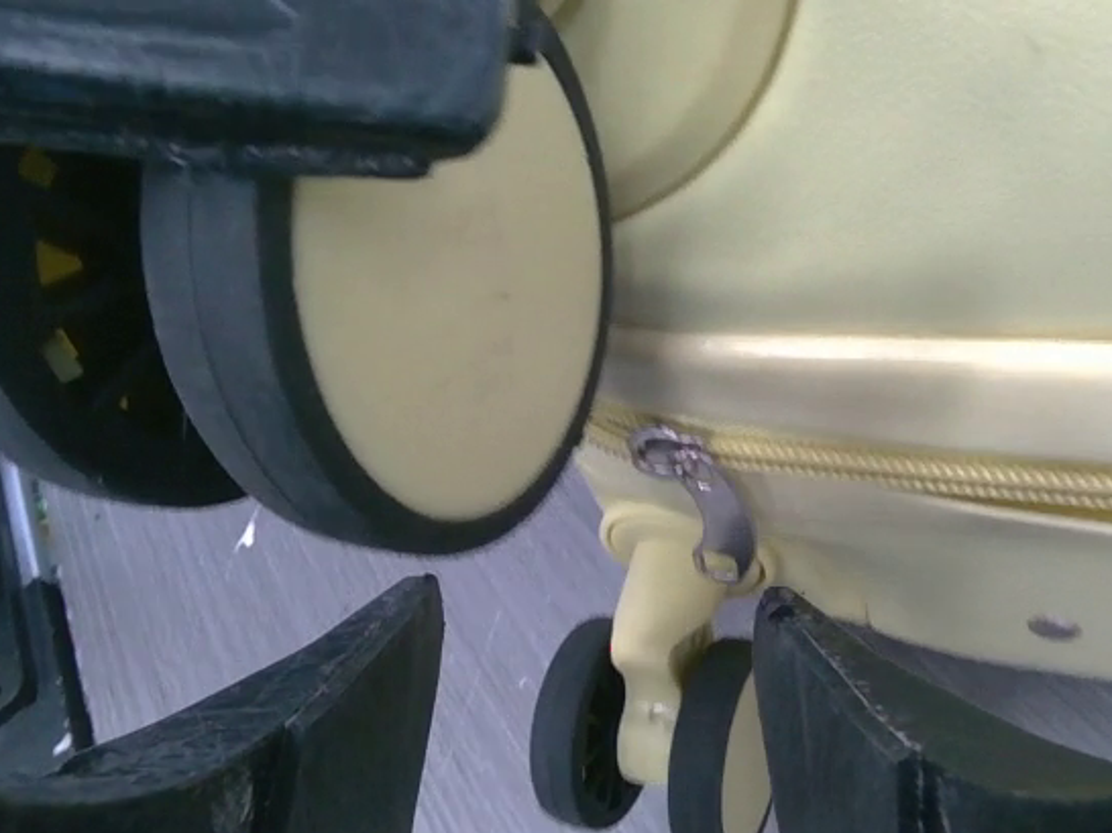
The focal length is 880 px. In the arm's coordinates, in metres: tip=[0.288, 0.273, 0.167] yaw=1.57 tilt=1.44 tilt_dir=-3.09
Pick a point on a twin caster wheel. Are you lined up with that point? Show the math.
Twin caster wheel: pixel (210, 337)
Spot straight below the gripper: (678, 709)
Error right in the image ≈ 0.003 m
Error up in the image ≈ -0.019 m (measured in the arm's xy plane; from this camera angle, the point appears above the landing spot)
Image right, in the arm's axes = (cos(yaw), sin(yaw)) = (cos(1.57), sin(1.57)) = (0.001, 1.000)
Image up, in the arm's axes = (-sin(yaw), cos(yaw)) = (-1.000, 0.001)
Move = error right × image right + error up × image up = 0.003 × (0.001, 1.000) + (-0.019) × (-1.000, 0.001) = (0.019, 0.003) m
Target = tip + move = (0.288, 0.273) + (0.019, 0.003) = (0.307, 0.276) m
Length of the move = √(0.019² + 0.003²) = 0.019 m
Lined up (within 0.02 m)? 0.019 < 0.02, so yes
